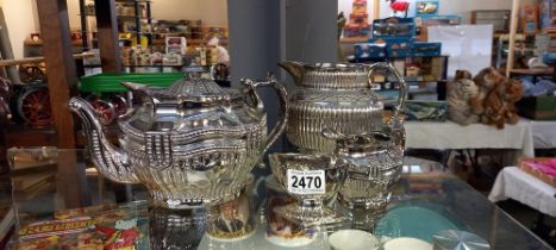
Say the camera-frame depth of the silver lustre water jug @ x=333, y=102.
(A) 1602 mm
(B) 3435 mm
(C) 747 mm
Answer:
C
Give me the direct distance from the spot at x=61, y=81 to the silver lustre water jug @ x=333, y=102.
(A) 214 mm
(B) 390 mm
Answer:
B
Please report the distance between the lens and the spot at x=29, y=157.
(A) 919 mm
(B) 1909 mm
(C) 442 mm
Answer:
A
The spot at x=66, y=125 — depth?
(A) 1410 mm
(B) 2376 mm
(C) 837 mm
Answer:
C
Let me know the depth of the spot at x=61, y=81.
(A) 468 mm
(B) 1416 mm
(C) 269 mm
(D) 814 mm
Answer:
D
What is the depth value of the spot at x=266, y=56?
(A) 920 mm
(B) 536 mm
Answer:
A
